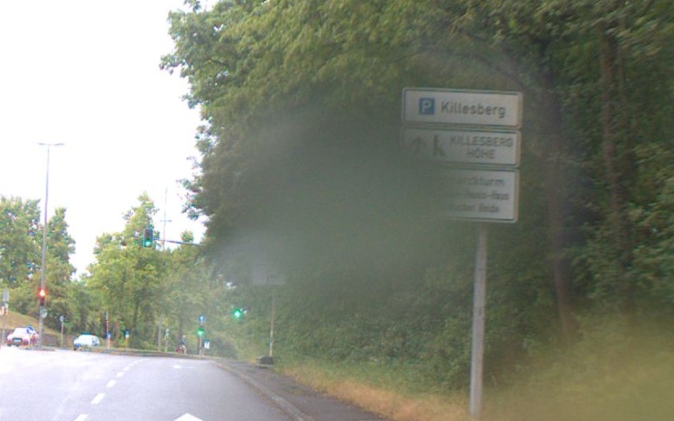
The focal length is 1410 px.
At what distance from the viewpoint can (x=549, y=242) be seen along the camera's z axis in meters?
20.6

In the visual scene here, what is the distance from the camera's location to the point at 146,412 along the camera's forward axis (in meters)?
21.9

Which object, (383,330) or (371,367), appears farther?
(383,330)

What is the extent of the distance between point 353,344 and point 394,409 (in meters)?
11.9

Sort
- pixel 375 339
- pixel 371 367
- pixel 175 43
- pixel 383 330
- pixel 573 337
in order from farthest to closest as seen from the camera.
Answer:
pixel 383 330, pixel 375 339, pixel 371 367, pixel 175 43, pixel 573 337

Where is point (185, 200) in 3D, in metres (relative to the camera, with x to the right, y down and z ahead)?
(-4.57, -0.30, 42.39)

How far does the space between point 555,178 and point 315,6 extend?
4.44 metres

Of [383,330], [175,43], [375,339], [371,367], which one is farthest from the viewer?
[383,330]

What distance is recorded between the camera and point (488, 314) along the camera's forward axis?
2581 centimetres

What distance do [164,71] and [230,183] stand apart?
415 inches

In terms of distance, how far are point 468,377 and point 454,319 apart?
1975 millimetres

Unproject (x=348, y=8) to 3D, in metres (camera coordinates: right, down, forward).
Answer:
(0.13, -2.32, 17.24)

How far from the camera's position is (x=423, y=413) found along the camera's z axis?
61.1ft

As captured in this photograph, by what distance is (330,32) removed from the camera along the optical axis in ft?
65.2

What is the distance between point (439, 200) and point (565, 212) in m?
3.23

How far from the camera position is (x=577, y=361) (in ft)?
63.6

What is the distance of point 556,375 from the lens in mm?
20100

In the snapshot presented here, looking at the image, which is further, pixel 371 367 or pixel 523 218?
pixel 371 367

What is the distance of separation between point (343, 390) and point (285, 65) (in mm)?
9050

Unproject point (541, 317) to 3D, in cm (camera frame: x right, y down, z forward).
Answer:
(309, 157, 2176)

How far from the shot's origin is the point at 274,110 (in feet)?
63.6

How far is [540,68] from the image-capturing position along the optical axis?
19.8m
